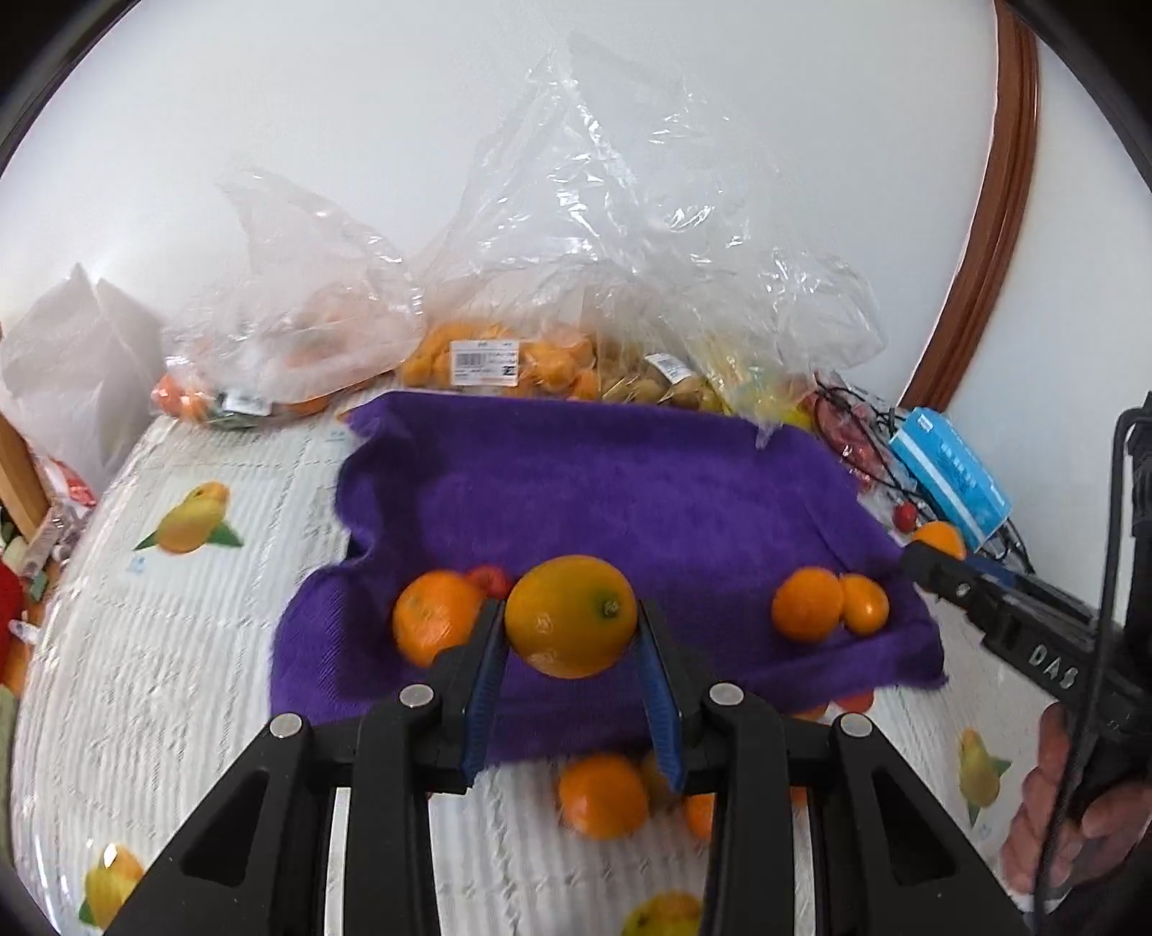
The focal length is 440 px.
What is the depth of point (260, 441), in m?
0.264
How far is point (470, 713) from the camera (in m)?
0.072
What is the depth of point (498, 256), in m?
0.193
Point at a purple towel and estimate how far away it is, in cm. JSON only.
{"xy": [705, 521], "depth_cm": 28.2}
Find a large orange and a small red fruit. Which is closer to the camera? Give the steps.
Large orange: pixel (569, 615), depth ≈ 9.9 cm
Small red fruit: pixel (494, 579), depth ≈ 19.8 cm
Comparison: 9.9 < 19.8
Answer: large orange
